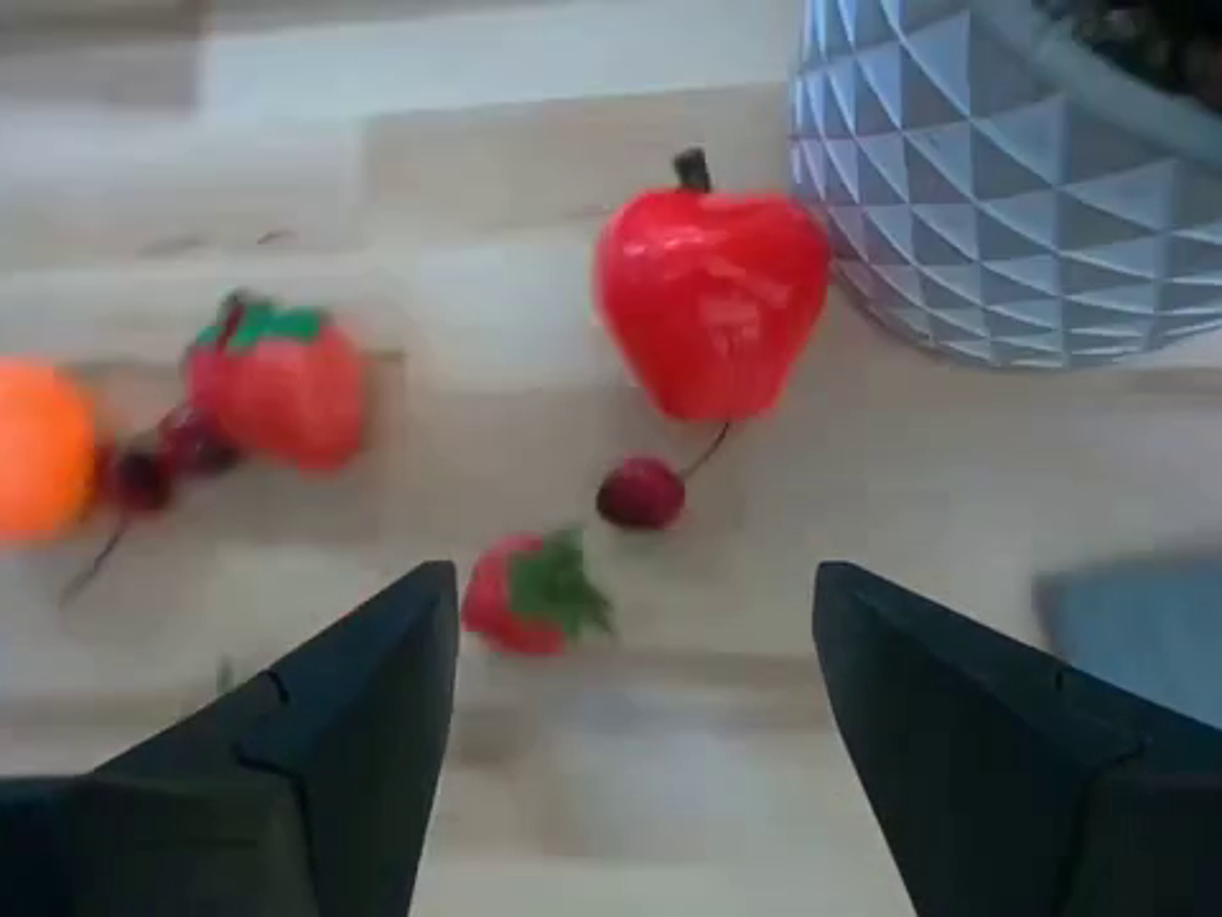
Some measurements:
Input: Is it true that the part of the white faceted pot seen at x=1067, y=177 is anywhere but the right half of the image?
Output: No
Input: Tearing strips off a print of this image starting at its top, which of the red apple seen at x=711, y=291 or the cherry seen at x=637, y=492 is torn away first?
Output: The red apple
